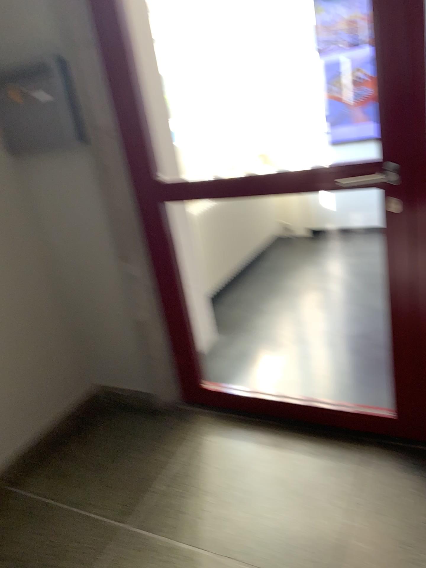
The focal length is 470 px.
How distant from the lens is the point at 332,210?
4.39m

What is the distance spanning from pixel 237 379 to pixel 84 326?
32.8 inches

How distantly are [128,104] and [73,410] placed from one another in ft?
4.96

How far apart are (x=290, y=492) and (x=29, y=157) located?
5.77 ft

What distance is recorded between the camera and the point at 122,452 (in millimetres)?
2096

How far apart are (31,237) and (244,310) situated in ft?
5.01

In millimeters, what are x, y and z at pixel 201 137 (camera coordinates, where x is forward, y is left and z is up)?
(3977, 100, 1213)

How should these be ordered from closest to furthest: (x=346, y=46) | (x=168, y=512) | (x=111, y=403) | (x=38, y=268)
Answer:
1. (x=168, y=512)
2. (x=38, y=268)
3. (x=111, y=403)
4. (x=346, y=46)

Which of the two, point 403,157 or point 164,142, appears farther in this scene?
point 164,142

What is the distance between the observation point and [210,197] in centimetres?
186

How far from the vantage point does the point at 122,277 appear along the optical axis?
6.99 feet

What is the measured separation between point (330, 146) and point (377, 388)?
2.66 metres

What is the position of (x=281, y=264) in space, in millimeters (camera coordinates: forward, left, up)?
(3910, -560, 151)

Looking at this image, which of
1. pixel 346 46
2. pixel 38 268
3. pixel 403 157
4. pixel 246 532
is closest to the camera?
pixel 403 157

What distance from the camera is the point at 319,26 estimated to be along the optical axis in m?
3.81

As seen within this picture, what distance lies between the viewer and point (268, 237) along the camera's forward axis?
4.37 meters

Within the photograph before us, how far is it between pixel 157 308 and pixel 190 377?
0.39m

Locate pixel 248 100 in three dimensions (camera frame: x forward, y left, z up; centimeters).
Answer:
(430, -31, 165)

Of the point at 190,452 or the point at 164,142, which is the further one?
the point at 164,142

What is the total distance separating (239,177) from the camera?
1.75m

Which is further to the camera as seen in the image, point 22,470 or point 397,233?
point 22,470

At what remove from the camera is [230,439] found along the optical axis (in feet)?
6.74

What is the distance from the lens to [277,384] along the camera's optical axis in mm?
2373
